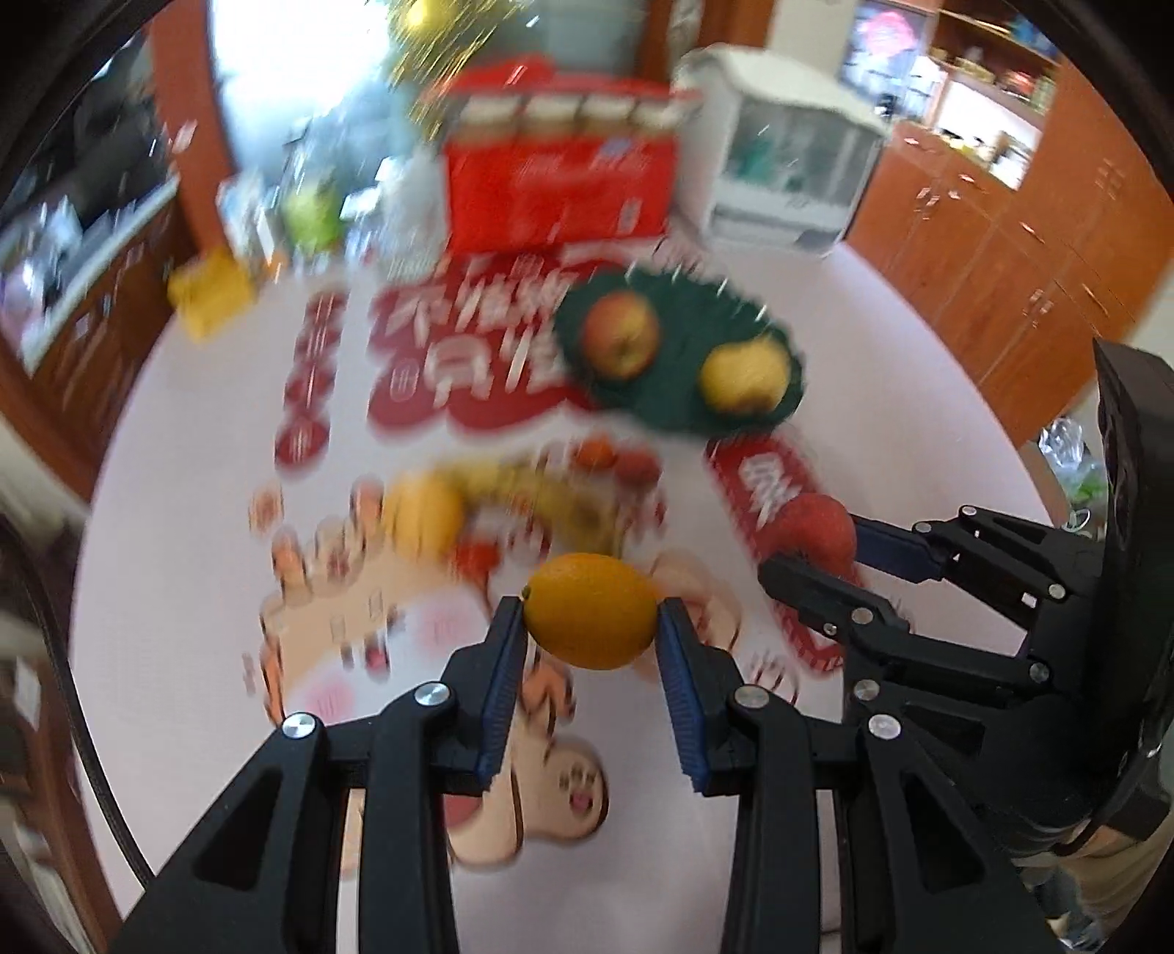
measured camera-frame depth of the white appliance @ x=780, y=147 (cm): 41.3
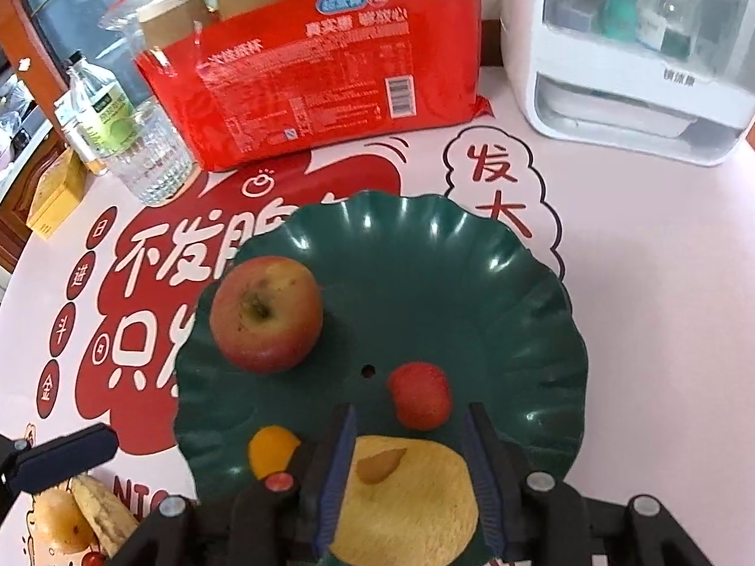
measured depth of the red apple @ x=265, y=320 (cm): 17.3
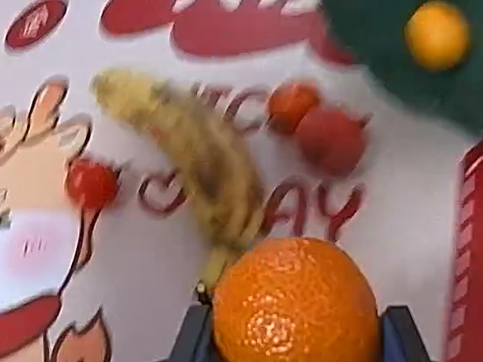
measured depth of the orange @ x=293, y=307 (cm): 9.8
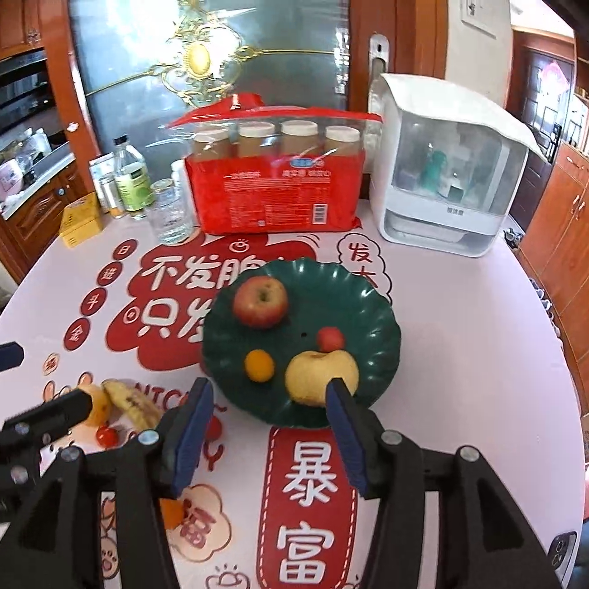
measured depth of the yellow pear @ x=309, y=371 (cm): 24.8
